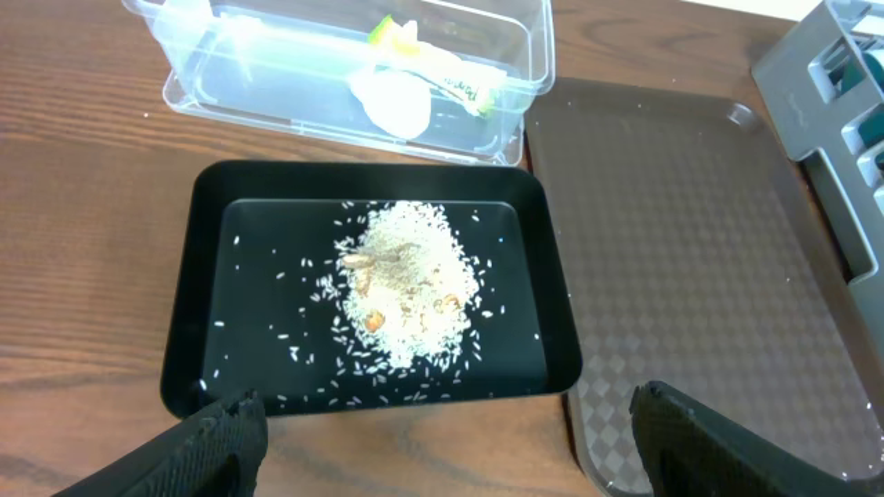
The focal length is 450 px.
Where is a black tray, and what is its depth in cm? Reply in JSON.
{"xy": [265, 205], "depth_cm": 36.6}
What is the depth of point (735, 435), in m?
0.070
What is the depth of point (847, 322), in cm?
42.0
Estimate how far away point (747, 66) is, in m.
0.580
